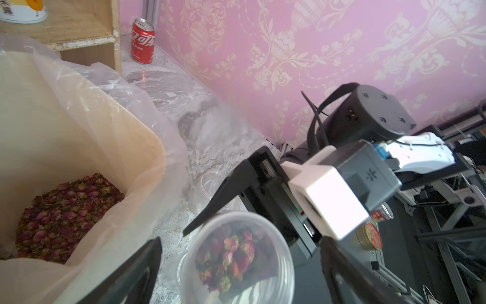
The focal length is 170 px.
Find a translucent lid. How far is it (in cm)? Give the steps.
Position in the image: (216, 272)
Edges: (185, 257), (291, 257)
Apparent size = 291 - 185 = 106 px
Actual size ≈ 5.2 cm
Depth = focal length · actual size / apparent size = 170 · 5.2 / 106 = 8.3 cm
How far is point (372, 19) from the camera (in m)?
0.448
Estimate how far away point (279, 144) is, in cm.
79.7
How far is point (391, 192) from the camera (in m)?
0.087
